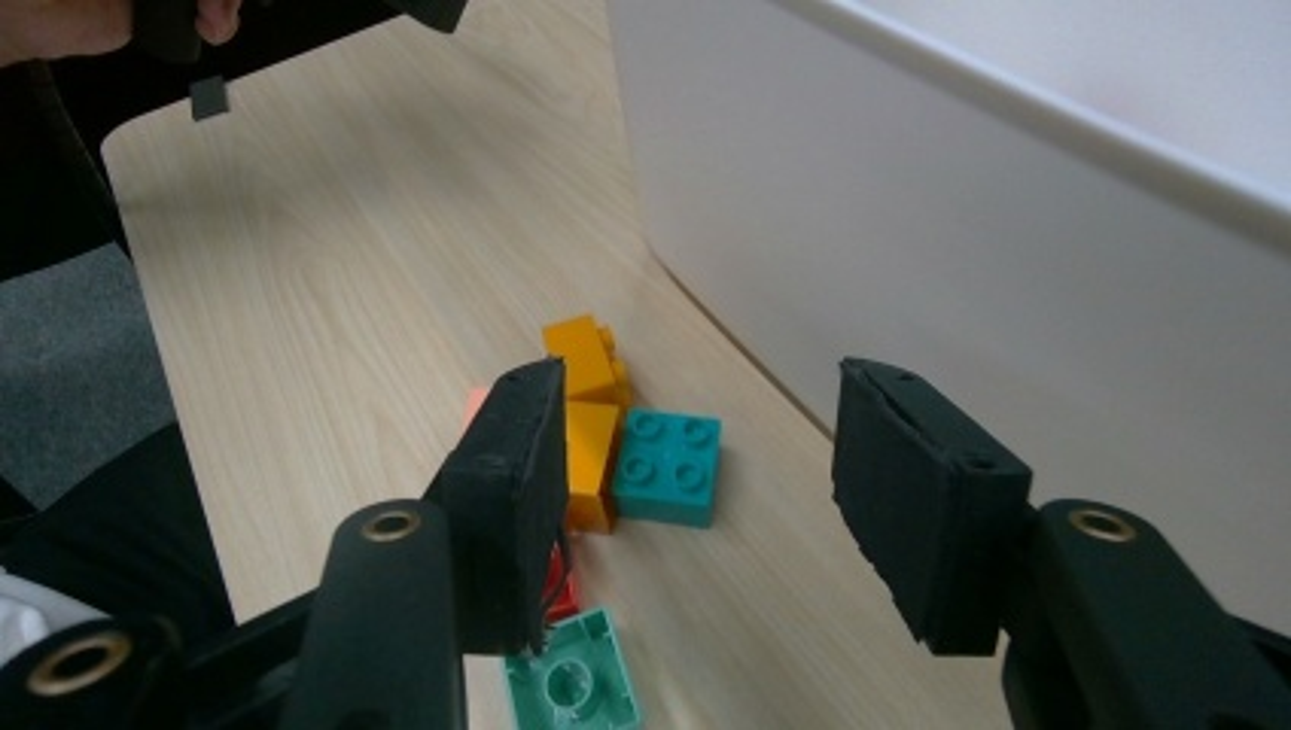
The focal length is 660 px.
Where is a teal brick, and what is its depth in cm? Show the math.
Pixel: (665, 472)
Edge pixels: (660, 518), (672, 416)
Size in the image = √((672 - 660)² + (518 - 416)²) = 103 px
True size ≈ 3.3 cm
Distance from the camera = focal length · true size / size in the image = 660 · 3.3 / 103 = 21.1 cm
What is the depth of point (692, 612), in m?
0.20
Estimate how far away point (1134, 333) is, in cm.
10.5
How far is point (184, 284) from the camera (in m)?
0.31
